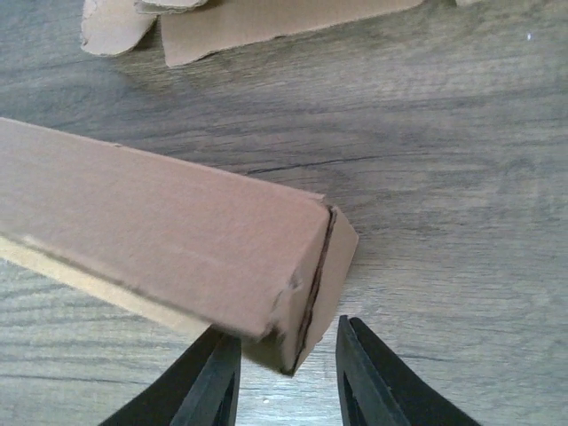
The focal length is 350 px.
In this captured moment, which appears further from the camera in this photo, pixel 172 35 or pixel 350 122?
pixel 172 35

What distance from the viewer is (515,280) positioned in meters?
0.166

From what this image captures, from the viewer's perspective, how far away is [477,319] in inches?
6.61

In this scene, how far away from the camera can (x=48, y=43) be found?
26.7 centimetres

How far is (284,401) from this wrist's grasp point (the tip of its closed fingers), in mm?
112

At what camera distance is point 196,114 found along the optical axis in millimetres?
224

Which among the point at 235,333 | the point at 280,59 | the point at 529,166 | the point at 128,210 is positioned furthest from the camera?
the point at 280,59

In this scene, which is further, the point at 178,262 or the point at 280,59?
the point at 280,59

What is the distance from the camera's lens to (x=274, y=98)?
0.212m

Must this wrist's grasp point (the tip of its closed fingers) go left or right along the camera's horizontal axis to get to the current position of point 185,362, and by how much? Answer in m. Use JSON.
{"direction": "left", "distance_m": 0.020}

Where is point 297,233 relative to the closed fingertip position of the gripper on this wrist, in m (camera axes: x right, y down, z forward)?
(0.003, -0.028, 0.005)

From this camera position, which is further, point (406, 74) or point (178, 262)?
point (406, 74)

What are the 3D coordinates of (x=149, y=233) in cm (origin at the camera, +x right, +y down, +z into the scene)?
(-3.9, 0.6, 10.3)

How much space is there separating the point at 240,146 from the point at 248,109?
24mm

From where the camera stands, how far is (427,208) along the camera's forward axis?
0.181m

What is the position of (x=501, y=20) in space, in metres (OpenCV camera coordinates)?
(0.119, -0.104, 0.185)

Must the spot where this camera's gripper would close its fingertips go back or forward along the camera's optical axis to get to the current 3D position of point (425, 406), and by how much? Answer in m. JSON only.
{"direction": "back", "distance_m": 0.044}

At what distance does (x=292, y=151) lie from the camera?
204 mm

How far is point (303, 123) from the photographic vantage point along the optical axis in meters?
0.205

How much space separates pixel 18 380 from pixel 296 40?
28.7cm

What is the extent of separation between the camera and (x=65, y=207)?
4.45 inches

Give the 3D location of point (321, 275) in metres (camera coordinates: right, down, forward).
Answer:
(0.013, 0.020, 0.113)

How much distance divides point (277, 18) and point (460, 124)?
121mm

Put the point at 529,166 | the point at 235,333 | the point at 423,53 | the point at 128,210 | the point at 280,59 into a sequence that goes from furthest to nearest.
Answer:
the point at 280,59 → the point at 423,53 → the point at 529,166 → the point at 128,210 → the point at 235,333

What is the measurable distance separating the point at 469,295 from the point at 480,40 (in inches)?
5.37

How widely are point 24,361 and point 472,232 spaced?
28.9 cm

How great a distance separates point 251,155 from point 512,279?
0.153 m
